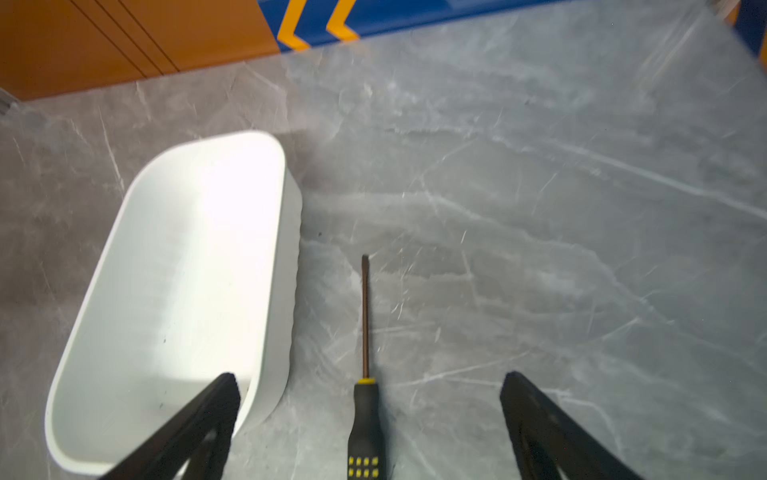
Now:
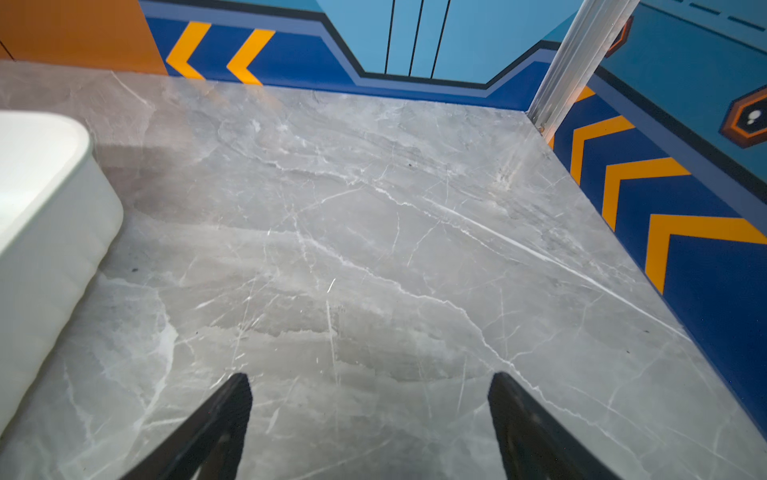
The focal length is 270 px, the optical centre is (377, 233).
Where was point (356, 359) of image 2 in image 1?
[493, 294]
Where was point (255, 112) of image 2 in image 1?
[363, 74]
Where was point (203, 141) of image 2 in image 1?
[331, 116]
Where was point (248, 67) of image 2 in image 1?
[346, 22]
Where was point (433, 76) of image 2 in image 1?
out of view
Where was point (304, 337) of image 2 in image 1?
[448, 278]
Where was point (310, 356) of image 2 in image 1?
[456, 292]
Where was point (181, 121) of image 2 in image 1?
[309, 100]
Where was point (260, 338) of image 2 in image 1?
[416, 279]
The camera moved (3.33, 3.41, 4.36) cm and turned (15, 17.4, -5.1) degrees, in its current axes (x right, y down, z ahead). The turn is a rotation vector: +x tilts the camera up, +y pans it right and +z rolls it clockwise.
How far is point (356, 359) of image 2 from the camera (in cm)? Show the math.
Same point in image 1: (493, 294)
Lens distortion: small, but non-square pixels can throw off triangulation
Estimated depth: about 16.9 cm
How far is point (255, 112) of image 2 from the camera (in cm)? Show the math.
Same point in image 1: (363, 74)
Lens distortion: small, but non-square pixels can throw off triangulation
Estimated depth: about 33.0 cm
